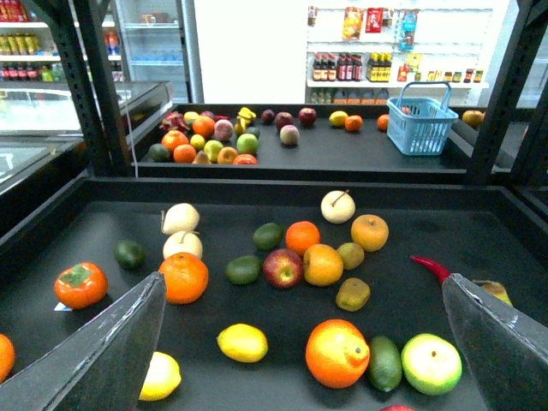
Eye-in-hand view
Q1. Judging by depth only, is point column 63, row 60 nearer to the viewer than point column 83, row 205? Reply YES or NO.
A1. YES

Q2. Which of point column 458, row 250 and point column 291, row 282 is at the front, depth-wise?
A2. point column 291, row 282

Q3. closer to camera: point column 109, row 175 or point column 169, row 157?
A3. point column 109, row 175

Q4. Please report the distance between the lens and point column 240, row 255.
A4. 31.8 inches

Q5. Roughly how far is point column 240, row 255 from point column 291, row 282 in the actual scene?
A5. 6.6 inches

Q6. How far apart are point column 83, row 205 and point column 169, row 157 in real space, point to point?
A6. 16.0 inches

